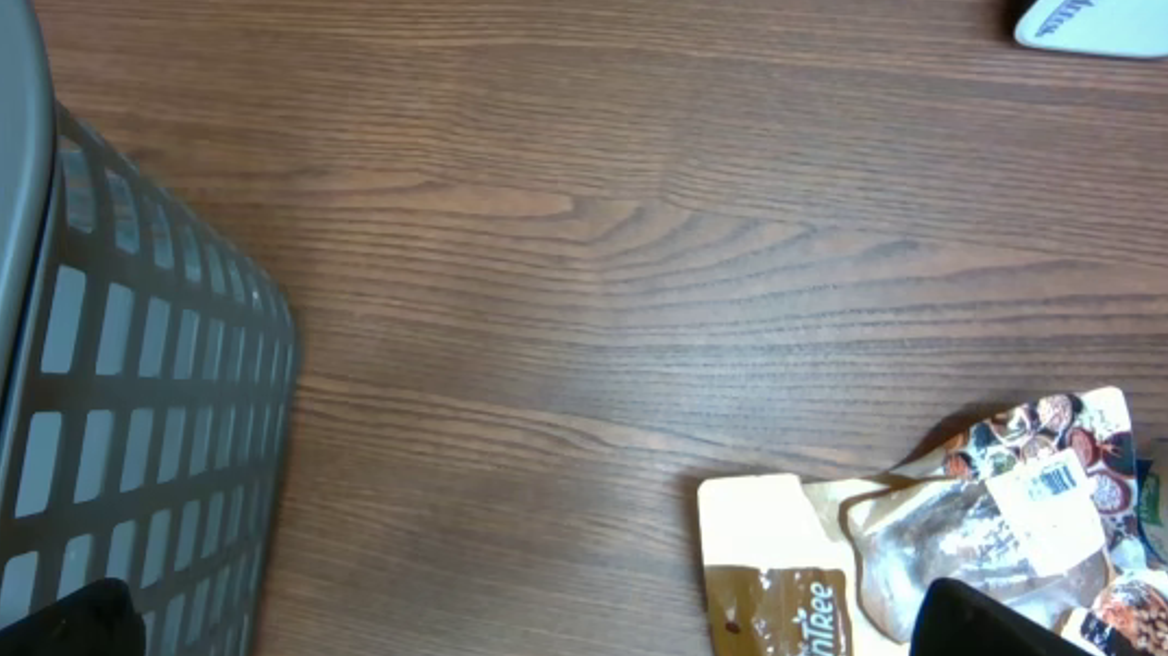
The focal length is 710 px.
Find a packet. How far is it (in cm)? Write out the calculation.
Location: (1003, 515)
Edges: (712, 621), (1136, 532)
Apparent span = √((1136 − 712)² + (621 − 532)²) = 433 px
True span ≈ 19.8 cm
Depth = focal length × true span ÷ apparent span = 710 × 19.8 ÷ 433 = 32.5 cm
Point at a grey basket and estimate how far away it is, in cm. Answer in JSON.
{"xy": [44, 347], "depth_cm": 16.5}
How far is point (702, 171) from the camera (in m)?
0.395
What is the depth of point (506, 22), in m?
0.412
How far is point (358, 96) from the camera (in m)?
0.419
